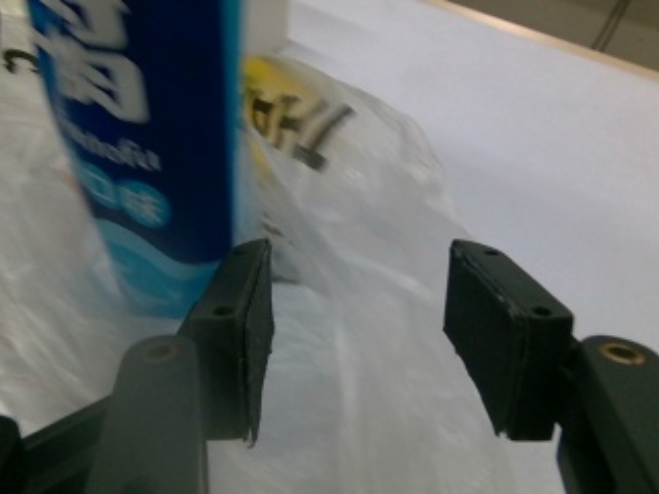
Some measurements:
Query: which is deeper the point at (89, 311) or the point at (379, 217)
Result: The point at (379, 217)
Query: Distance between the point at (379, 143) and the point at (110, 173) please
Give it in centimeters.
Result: About 20.8cm
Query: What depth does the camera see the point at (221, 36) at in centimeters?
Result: About 8.2cm
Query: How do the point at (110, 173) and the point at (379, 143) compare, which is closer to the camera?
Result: The point at (110, 173)
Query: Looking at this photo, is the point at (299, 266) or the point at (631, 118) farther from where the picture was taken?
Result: The point at (631, 118)
